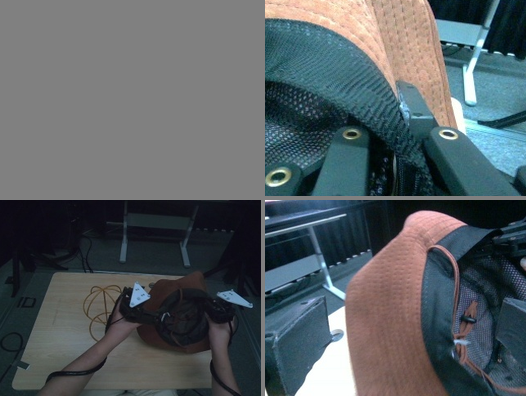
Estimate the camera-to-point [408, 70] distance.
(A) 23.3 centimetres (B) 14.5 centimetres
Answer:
B
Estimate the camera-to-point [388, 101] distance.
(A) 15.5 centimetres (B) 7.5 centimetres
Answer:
B
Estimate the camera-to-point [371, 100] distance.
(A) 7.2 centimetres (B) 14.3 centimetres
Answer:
A
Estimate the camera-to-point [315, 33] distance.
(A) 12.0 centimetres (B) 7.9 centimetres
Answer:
B
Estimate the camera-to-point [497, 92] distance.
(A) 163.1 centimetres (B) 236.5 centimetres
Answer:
A
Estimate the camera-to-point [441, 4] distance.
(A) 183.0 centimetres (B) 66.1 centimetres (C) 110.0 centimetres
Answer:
A
